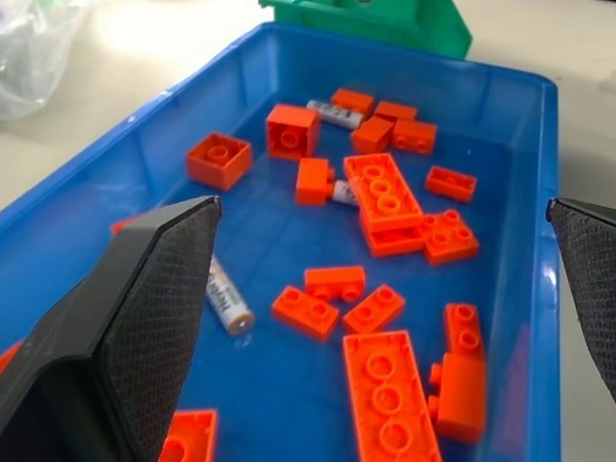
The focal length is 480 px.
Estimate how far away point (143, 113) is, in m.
0.265
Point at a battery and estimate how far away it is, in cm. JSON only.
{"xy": [223, 296], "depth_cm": 23.3}
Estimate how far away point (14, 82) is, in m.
0.322
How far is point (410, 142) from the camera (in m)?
0.349
